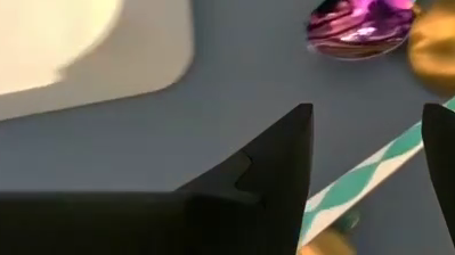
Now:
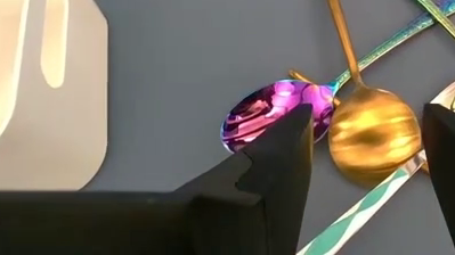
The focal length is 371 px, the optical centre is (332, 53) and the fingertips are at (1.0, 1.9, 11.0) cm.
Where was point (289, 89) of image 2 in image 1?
out of view
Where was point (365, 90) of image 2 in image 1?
out of view
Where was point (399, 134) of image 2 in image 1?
out of view
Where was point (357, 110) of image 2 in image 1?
[440, 18]
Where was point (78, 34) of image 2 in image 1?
out of view
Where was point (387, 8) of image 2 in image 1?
out of view
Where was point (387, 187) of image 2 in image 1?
out of view
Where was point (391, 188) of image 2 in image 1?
out of view
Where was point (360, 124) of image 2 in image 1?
[443, 32]
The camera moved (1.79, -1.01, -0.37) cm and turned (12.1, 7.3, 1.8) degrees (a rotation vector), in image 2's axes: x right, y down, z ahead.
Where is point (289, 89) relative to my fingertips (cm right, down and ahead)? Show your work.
Match in image 1: out of view, so can't triangulate
Depth ≈ 19.9 cm
Right of the camera = (x - centre x) · depth / focal length = (289 - 332) · 19.9 / 371 = -2.3 cm
Down from the camera = (y - centre y) · depth / focal length = (89 - 53) · 19.9 / 371 = 1.9 cm
Offset = (right, down, depth) - fingertips = (-2.3, 1.9, 19.9) - (1.0, 1.9, 11.0) = (-3.3, 0.0, 8.9) cm
If I closed now, would that point be between the fingertips? no
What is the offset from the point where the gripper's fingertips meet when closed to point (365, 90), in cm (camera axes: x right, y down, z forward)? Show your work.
Match in image 1: out of view, so can't triangulate
Depth ≈ 21.5 cm
Right of the camera = (x - centre x) · depth / focal length = (365 - 332) · 21.5 / 371 = 1.9 cm
Down from the camera = (y - centre y) · depth / focal length = (90 - 53) · 21.5 / 371 = 2.1 cm
Offset = (right, down, depth) - fingertips = (1.9, 2.1, 21.5) - (1.0, 1.9, 11.0) = (0.9, 0.2, 10.5) cm
If I closed now, would that point be between the fingertips? no
